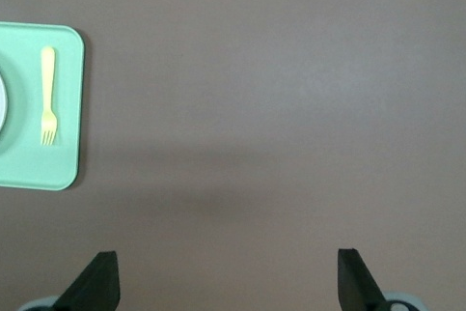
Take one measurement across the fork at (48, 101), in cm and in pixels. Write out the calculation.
Real size ~ 16.0 cm
Edges: (48, 145), (49, 46)
Size in the image = sqrt((49 - 48)**2 + (145 - 46)**2) = 99 px
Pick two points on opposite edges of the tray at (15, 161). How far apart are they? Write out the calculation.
Real size ~ 26.7 cm
Edges: (5, 185), (13, 23)
Size in the image = sqrt((13 - 5)**2 + (185 - 23)**2) = 162 px
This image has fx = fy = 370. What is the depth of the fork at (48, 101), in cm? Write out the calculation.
Distance from the camera = focal length * real size / size in the image = 370 * 16.0 / 99 = 59.8 cm
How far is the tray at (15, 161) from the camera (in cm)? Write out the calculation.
Distance from the camera = focal length * real size / size in the image = 370 * 26.7 / 162 = 61.0 cm
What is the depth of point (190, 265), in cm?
61.1
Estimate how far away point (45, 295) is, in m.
0.620
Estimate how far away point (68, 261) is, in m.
0.617
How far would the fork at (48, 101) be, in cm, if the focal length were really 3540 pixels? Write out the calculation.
Distance from the camera = focal length * real size / size in the image = 3540 * 16.0 / 99 = 572.1 cm
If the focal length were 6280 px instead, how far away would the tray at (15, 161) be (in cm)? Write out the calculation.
Distance from the camera = focal length * real size / size in the image = 6280 * 26.7 / 162 = 1035.0 cm
